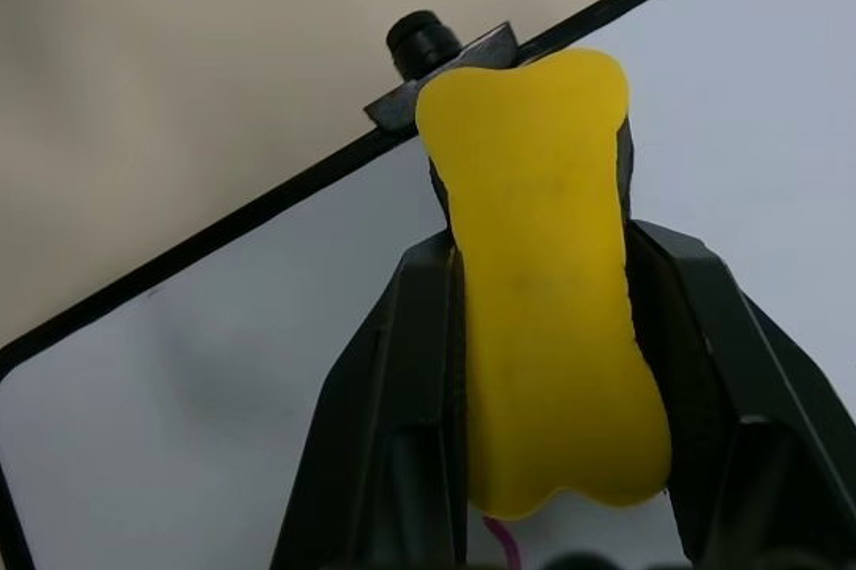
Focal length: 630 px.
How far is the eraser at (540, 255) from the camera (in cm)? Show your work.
Actual size ≈ 5.8 cm
Endpoints: (517, 69), (571, 490)
Size in pixels = sqrt((571 - 517)^2 + (490 - 69)^2) = 424 px
Depth = focal length * actual size / size in pixels = 630 * 5.8 / 424 = 8.6 cm
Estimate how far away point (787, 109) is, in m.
0.113
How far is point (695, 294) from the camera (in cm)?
7.3
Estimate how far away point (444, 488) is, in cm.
6.4
